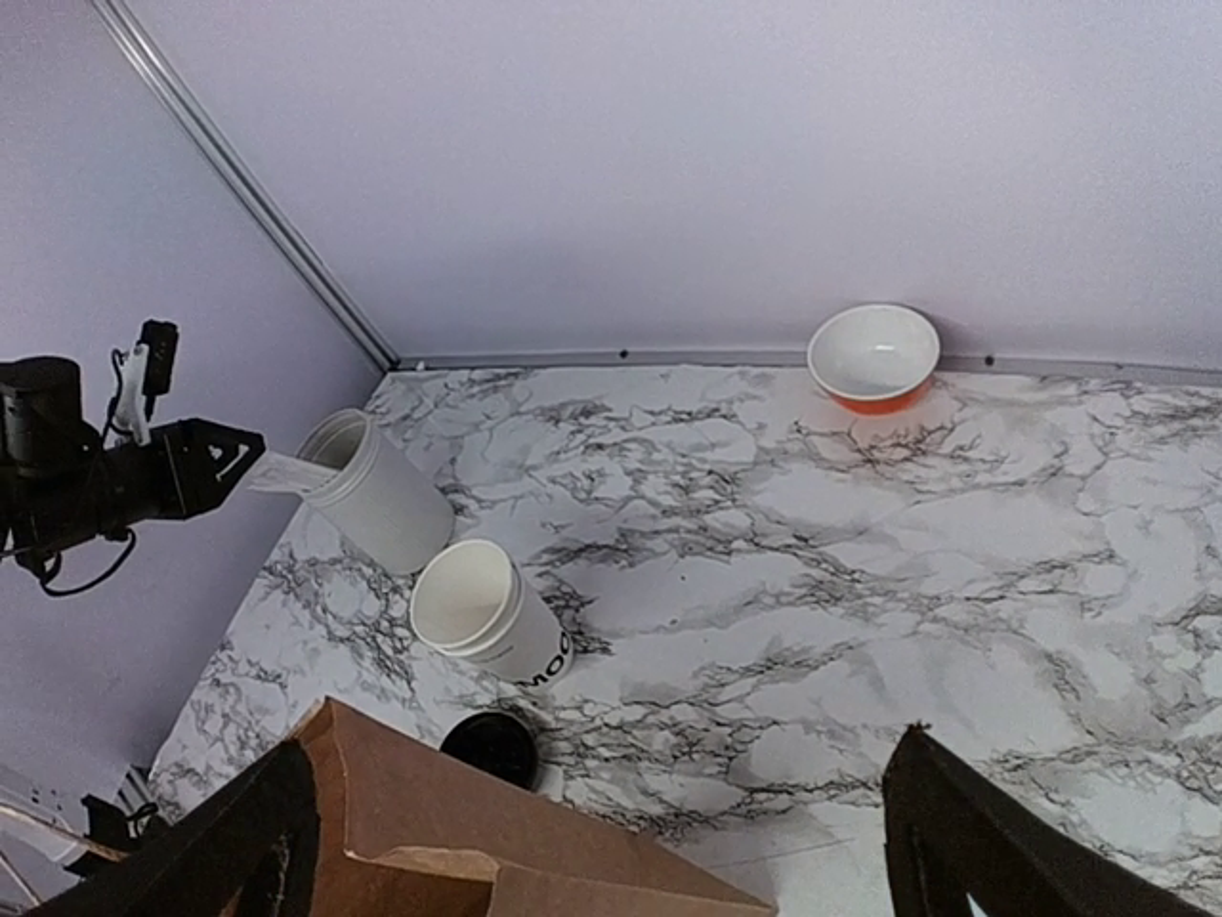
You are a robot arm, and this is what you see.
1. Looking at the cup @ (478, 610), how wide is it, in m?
0.078m
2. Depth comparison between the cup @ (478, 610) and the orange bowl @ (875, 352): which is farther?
the orange bowl
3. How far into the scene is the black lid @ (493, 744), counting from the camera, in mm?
492mm
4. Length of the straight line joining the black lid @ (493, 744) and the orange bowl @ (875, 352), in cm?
47.4cm
